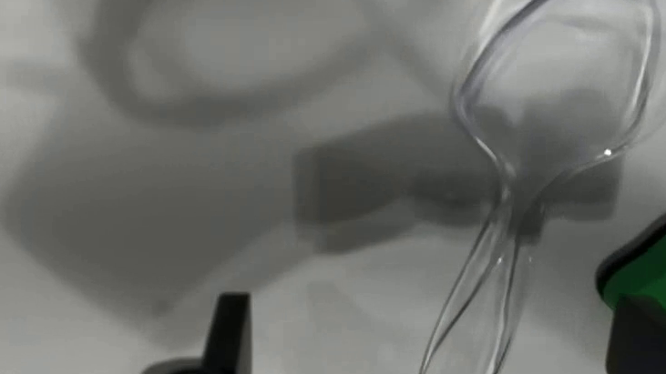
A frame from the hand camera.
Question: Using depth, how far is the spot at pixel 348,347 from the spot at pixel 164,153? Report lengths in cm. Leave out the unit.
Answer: 8.5

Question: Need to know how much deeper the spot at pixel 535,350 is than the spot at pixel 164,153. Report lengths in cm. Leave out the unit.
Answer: 3.4

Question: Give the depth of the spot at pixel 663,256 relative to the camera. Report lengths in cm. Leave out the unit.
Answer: 21.0

